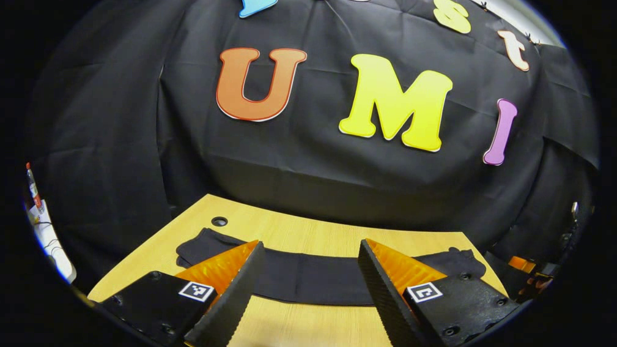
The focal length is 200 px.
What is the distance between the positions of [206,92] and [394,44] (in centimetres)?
67.2

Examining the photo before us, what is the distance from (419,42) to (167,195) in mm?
1232

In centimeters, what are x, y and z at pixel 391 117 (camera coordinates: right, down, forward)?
(25.3, -19.2, 53.7)

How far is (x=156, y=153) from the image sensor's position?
0.646 meters

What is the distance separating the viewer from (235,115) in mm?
613

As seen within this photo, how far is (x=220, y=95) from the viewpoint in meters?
0.593

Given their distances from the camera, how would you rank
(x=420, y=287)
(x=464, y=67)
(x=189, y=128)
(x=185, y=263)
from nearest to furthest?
(x=420, y=287)
(x=185, y=263)
(x=464, y=67)
(x=189, y=128)

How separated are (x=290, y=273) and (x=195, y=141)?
0.619 metres

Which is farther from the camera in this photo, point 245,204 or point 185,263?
point 245,204

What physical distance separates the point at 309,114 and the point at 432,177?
0.478 meters

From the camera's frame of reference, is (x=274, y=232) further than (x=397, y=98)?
Yes

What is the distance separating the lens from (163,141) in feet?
2.140

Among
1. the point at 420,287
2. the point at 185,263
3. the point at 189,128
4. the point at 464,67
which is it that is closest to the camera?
the point at 420,287

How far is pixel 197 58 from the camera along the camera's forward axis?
1.756 ft

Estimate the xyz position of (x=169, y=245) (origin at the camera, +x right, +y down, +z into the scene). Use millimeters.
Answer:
(-386, 227, 404)

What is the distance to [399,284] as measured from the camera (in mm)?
78

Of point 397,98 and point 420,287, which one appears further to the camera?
point 397,98

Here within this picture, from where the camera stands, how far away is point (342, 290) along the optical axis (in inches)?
14.67

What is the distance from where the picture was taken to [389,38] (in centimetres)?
43.0

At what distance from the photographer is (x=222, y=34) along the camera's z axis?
499 mm

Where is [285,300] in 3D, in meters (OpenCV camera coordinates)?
(-0.051, 0.307, 0.334)

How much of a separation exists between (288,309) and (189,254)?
0.919ft

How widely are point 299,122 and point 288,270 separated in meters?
0.478
